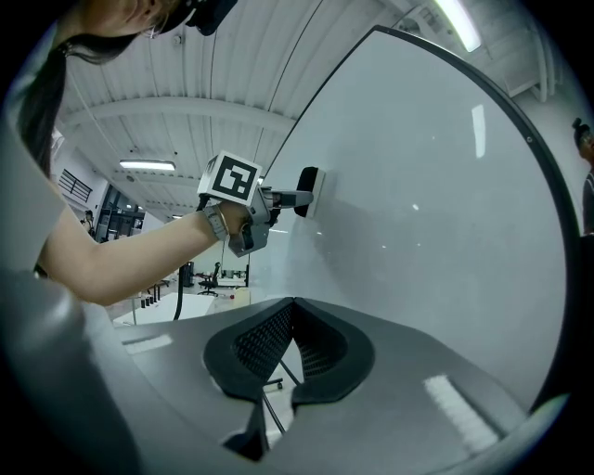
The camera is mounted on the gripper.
### Compare the depth of the point at x=298, y=294 and the point at x=370, y=312. Which is farther?
point at x=298, y=294

### depth from camera for the eraser at pixel x=308, y=176
Use inches. Just the number.
10

### From where this photo was taken, how far away is the point at x=179, y=159 (inches)? Just the number.
67

### In this picture, how far from the camera is the point at x=380, y=141 (inches)? Just the number.
6

### How much distance lies between the point at x=179, y=159 and the eraser at pixel x=308, y=176, point to point (inches)? Just the number.
105

### The point at x=313, y=292 is how far from the camera (inches)? Just the number.
10

### How do the point at x=176, y=174 and the point at x=326, y=238 compare, which is closer to the camera?
point at x=326, y=238

